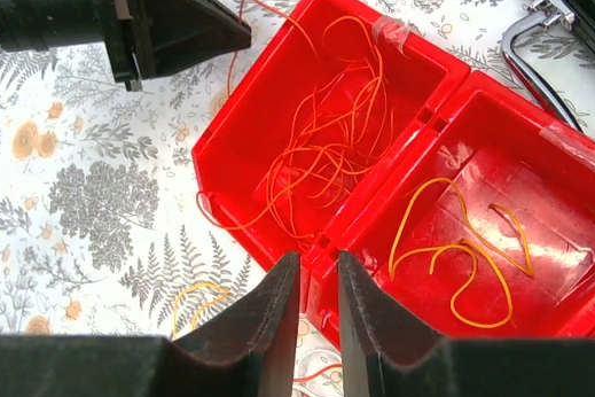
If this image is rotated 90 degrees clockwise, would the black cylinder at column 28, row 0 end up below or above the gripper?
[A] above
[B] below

[A] above

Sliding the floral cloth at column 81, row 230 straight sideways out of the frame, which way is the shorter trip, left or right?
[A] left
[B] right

[A] left

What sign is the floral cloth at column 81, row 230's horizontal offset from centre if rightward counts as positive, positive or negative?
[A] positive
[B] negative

[B] negative

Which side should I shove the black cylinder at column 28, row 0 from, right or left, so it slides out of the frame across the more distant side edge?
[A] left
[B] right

[A] left

